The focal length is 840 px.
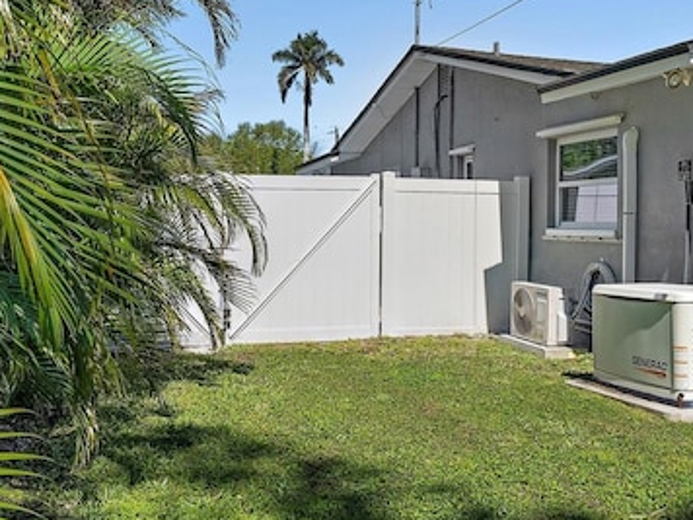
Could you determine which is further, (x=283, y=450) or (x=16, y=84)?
(x=283, y=450)

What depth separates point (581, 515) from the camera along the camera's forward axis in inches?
158

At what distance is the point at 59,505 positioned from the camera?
4.48m

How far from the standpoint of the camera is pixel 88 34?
4.33 metres

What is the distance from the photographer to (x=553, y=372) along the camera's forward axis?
25.7ft

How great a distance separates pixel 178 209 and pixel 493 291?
17.1 feet

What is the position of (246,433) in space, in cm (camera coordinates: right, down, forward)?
(-66, 117, 580)

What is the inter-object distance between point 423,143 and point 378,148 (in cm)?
321

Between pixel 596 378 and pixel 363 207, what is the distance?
3.87 m

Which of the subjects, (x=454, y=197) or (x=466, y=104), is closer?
(x=454, y=197)

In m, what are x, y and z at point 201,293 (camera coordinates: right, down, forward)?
(-1.21, 0.28, 7.27)

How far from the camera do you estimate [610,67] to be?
8420 mm

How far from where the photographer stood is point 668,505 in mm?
4087

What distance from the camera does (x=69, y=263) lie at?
7.94ft

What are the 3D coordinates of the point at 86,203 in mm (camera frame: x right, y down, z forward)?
(-764, -169, 2591)

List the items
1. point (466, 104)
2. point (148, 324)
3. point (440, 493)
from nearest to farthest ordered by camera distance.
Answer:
point (440, 493), point (148, 324), point (466, 104)

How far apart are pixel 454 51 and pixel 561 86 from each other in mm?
4002

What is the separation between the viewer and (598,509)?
13.4 ft

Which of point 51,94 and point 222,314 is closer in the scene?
point 51,94

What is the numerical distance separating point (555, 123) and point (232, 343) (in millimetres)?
4759

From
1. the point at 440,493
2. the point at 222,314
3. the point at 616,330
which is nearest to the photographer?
the point at 440,493

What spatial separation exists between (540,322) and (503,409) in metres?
3.01

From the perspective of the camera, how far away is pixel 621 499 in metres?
4.20
